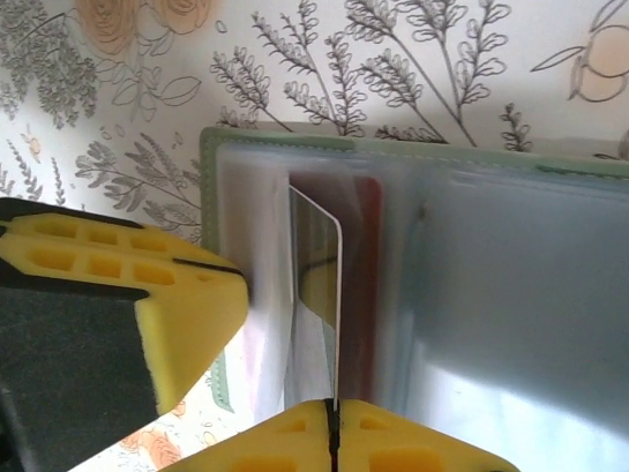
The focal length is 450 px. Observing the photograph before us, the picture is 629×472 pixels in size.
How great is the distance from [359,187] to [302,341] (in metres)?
0.052

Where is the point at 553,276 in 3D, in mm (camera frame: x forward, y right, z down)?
(94, 51, 9)

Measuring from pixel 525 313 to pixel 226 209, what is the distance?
0.314 ft

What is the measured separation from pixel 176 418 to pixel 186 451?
1.7cm

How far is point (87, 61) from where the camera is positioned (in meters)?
0.179

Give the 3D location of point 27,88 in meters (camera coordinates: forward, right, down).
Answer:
(0.212, -0.132, -0.068)

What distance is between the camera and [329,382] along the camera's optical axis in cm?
13.3

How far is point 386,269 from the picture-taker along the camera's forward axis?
117mm

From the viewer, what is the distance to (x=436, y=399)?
11.7 cm

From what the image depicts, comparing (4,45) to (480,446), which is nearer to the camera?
(480,446)

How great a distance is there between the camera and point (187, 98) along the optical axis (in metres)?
0.151

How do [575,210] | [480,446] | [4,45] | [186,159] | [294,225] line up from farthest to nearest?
[4,45]
[186,159]
[294,225]
[480,446]
[575,210]

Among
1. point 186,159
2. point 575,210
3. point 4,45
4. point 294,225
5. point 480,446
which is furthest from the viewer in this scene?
point 4,45

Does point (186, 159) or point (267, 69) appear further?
point (186, 159)

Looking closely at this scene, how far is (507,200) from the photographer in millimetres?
98

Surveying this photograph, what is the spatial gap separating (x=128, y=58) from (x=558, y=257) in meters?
0.154

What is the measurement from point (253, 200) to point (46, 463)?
0.087 m

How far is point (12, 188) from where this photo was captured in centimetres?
24.5

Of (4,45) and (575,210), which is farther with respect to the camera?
(4,45)

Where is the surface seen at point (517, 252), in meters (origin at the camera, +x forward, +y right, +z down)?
(0.098, 0.045, 0.004)

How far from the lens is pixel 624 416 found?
91 mm

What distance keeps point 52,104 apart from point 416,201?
174mm

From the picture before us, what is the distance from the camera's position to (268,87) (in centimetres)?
13.1
